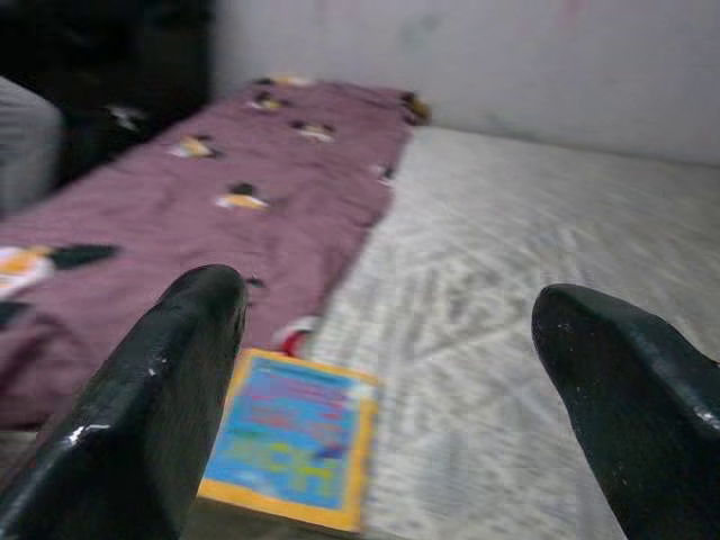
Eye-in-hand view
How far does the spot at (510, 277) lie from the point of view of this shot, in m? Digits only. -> 0.771
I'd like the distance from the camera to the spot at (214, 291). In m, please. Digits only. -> 0.086
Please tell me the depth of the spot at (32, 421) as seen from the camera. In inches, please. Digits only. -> 17.6
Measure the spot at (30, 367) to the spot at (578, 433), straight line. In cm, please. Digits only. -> 52.1
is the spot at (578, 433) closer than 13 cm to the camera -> yes
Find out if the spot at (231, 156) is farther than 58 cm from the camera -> yes
